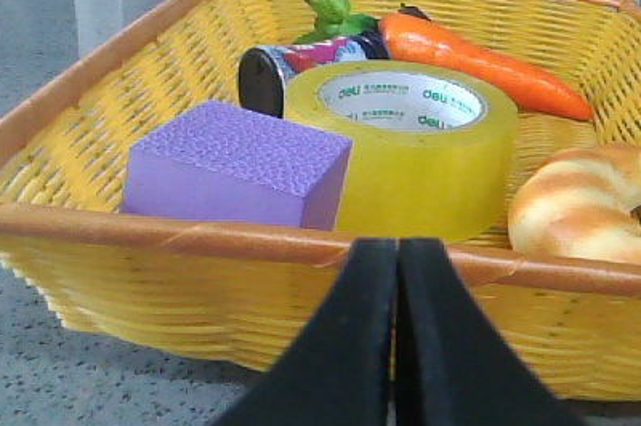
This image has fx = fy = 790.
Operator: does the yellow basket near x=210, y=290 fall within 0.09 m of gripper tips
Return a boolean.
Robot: false
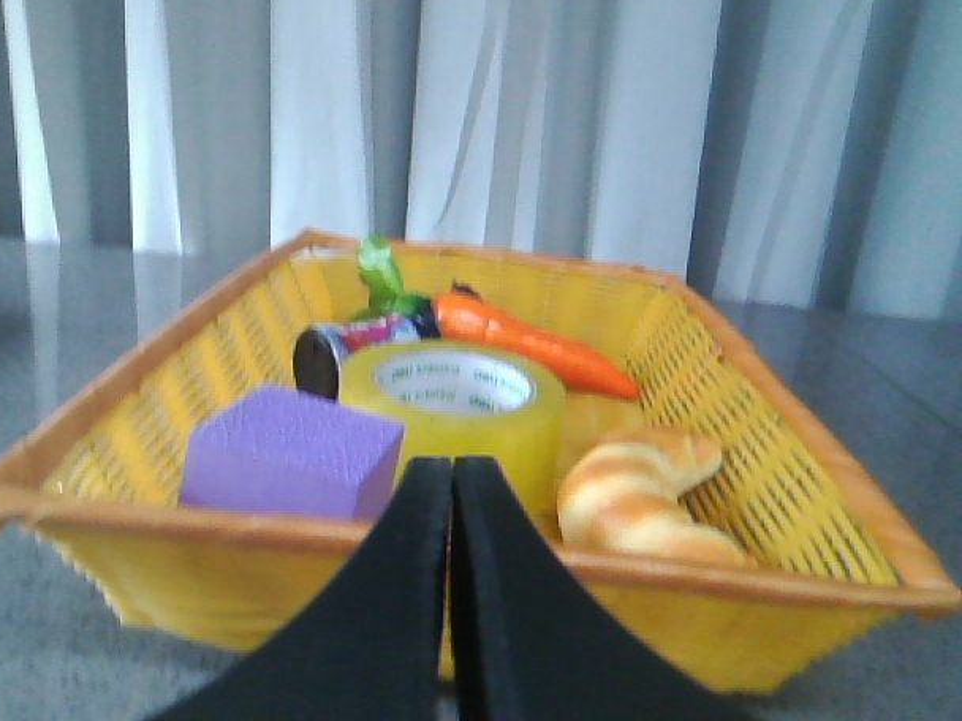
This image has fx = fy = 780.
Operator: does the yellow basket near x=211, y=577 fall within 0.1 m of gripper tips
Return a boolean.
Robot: false
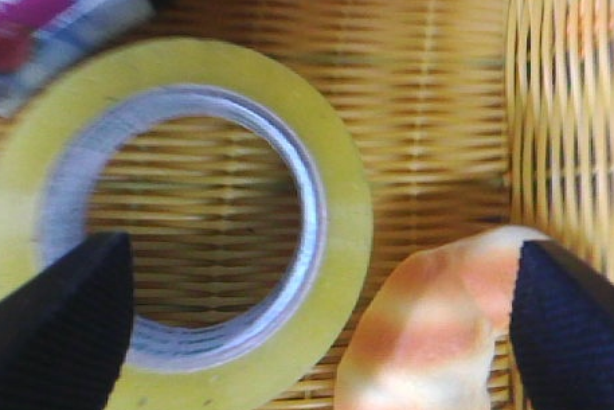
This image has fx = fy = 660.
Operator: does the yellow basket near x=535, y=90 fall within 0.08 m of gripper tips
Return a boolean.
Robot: false
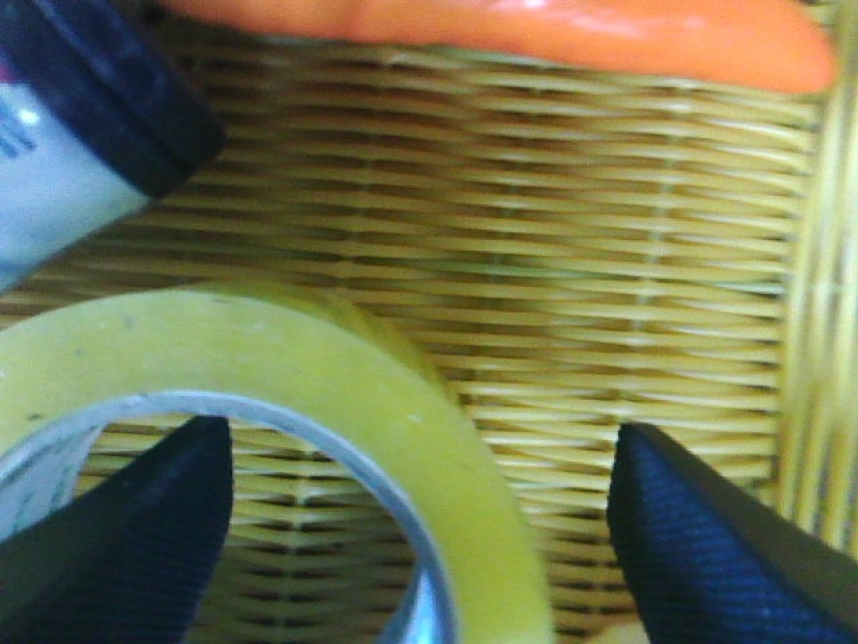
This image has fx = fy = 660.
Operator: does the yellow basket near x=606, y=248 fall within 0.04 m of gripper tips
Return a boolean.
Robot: false
